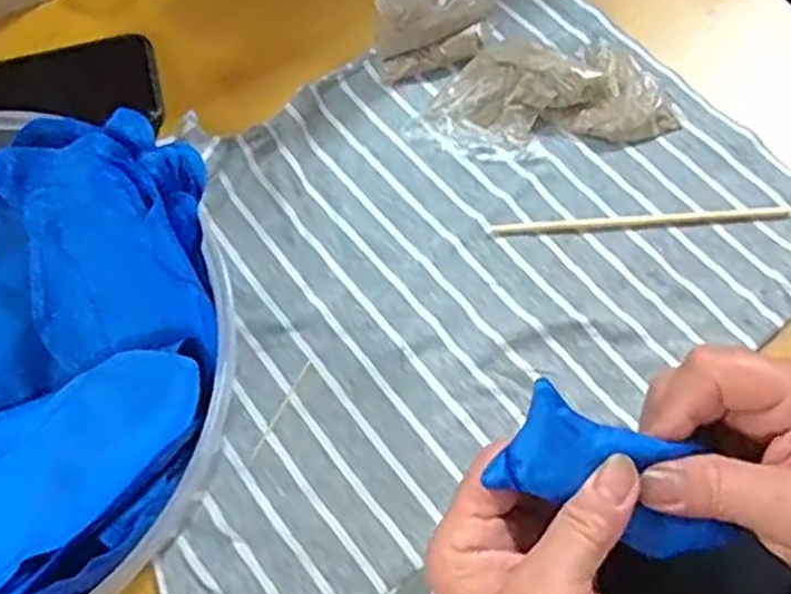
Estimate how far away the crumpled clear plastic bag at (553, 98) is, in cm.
47.7
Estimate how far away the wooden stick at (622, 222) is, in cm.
45.2
